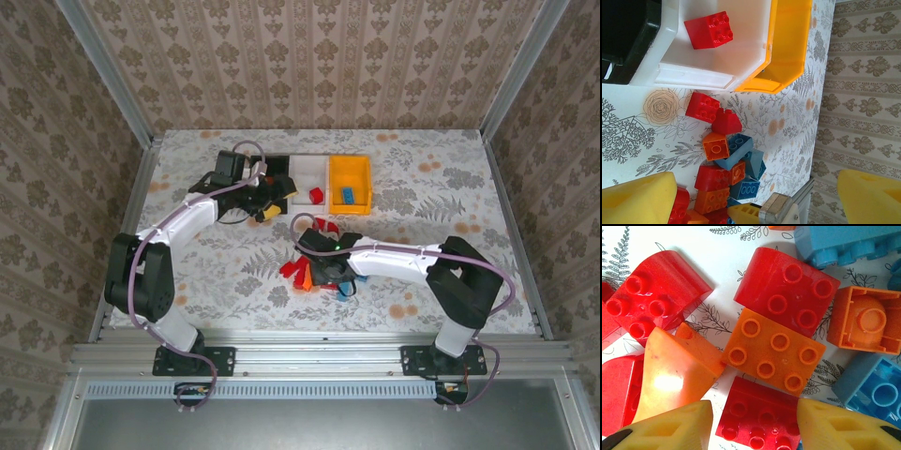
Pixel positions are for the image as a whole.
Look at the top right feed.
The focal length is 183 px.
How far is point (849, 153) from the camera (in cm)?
68.8
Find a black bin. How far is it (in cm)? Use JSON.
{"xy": [625, 42], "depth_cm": 12.1}
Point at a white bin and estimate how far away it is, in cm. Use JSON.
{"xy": [695, 74], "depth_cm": 18.2}
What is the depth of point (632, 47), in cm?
11.9
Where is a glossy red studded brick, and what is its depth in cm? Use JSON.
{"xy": [709, 29], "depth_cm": 18.8}
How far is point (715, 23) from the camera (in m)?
0.191
